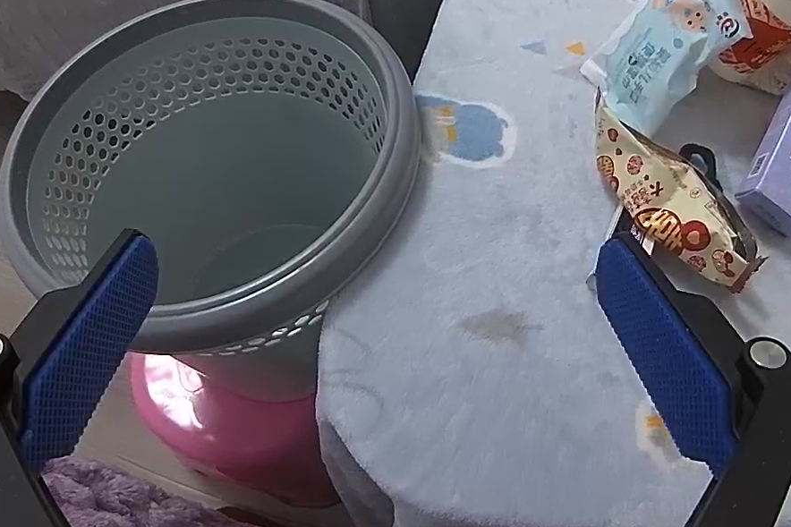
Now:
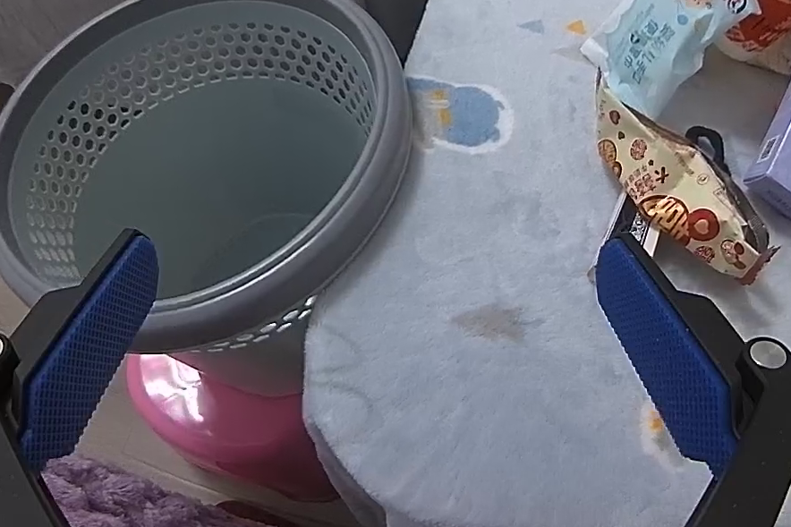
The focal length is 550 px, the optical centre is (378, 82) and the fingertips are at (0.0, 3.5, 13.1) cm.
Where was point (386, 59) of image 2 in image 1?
[396, 77]
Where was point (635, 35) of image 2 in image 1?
[633, 57]
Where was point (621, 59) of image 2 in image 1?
[619, 79]
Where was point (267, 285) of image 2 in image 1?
[282, 291]
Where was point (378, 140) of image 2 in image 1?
[389, 154]
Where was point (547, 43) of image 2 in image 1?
[548, 63]
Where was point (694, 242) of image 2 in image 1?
[687, 252]
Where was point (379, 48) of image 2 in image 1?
[390, 66]
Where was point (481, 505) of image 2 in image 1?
[486, 500]
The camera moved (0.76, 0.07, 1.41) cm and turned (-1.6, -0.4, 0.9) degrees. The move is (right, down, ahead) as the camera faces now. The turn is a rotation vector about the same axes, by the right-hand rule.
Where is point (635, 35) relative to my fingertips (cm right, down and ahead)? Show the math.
Match in image 1: (633, 57)
Lens distortion: too large to triangulate
Estimated depth ~ 27.7 cm
Right of the camera ~ 14.1 cm
Down from the camera ~ -2.6 cm
Offset = (right, down, depth) - fingertips = (14.1, -2.6, 27.7) - (0.0, 3.5, 13.1) = (14.1, -6.1, 14.6) cm
Between the fingers? no
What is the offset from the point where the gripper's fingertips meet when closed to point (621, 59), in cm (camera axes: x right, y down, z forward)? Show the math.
Match in image 1: (619, 79)
Lens distortion: too large to triangulate
Estimated depth ~ 28.9 cm
Right of the camera ~ 13.7 cm
Down from the camera ~ -1.3 cm
Offset = (right, down, depth) - fingertips = (13.7, -1.3, 28.9) - (0.0, 3.5, 13.1) = (13.7, -4.8, 15.8) cm
Between the fingers? no
